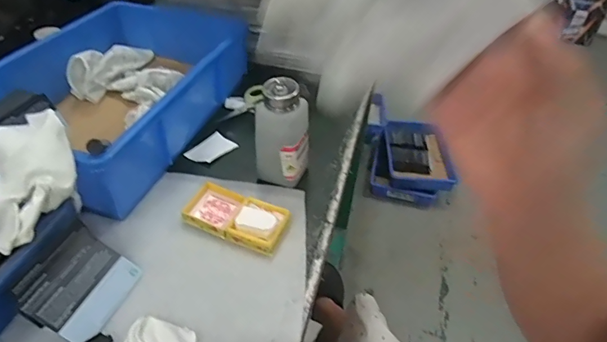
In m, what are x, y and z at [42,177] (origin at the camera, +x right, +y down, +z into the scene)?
(-0.229, 0.006, 0.363)

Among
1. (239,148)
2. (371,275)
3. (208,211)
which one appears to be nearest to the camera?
(208,211)

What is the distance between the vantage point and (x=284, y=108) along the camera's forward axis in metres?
0.452

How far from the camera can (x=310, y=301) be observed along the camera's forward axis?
40.6 centimetres

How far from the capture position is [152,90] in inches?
23.05

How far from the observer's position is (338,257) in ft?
3.713

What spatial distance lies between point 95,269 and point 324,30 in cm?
29.7

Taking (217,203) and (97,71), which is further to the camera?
(97,71)

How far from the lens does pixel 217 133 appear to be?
580 millimetres

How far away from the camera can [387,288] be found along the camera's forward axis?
1.392 meters

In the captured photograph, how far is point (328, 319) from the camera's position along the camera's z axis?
896 mm

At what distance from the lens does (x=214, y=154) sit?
0.548 m

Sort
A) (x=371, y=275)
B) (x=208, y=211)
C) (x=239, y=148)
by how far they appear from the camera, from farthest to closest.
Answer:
(x=371, y=275) > (x=239, y=148) > (x=208, y=211)

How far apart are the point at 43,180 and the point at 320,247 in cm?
27.2

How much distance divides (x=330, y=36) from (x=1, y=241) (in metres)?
0.312

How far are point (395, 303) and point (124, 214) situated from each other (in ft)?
3.627

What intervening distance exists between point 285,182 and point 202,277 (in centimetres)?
15.3

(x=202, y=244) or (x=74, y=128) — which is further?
(x=74, y=128)

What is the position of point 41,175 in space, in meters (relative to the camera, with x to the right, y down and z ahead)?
(-0.229, 0.004, 0.363)

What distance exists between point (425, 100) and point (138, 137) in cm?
31.5

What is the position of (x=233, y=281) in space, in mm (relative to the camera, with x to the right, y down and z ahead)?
(-68, 108, 408)

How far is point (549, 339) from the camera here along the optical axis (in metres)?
0.321

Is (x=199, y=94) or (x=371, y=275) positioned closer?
(x=199, y=94)
